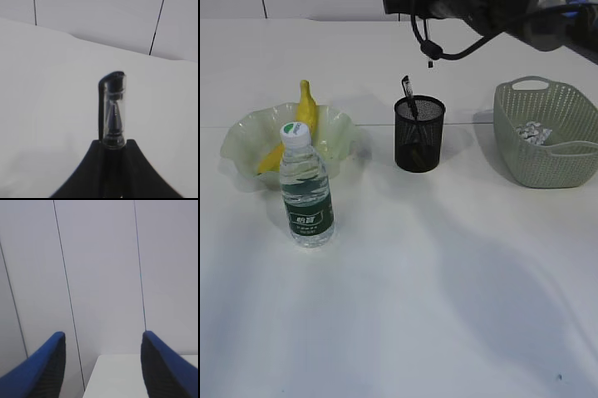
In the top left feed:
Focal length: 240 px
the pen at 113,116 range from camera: 4 inches
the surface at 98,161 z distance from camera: 4 inches
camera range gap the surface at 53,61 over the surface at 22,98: 5 inches
